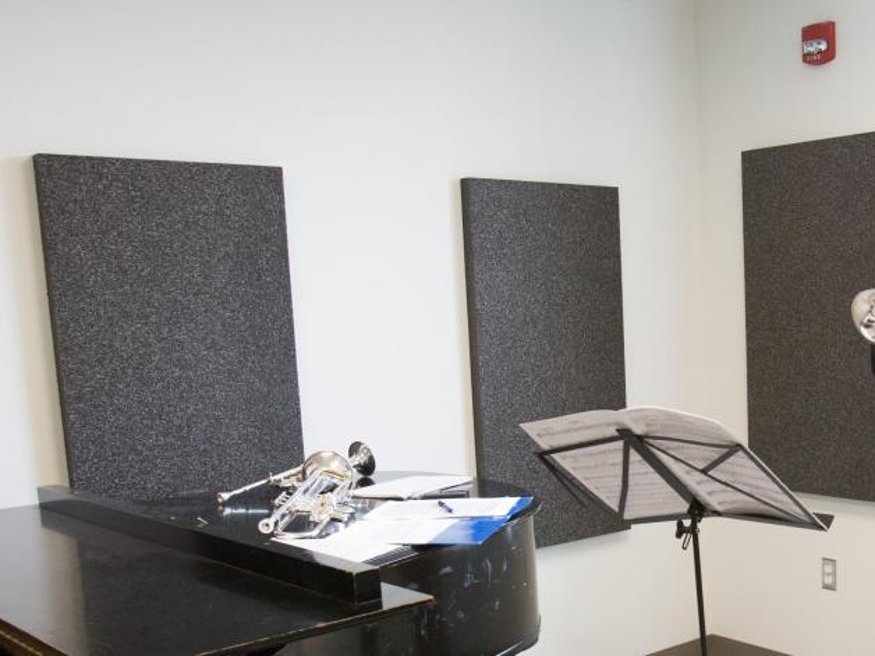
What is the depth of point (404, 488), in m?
2.30
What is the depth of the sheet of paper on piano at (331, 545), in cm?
173.0
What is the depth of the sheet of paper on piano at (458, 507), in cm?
202.1
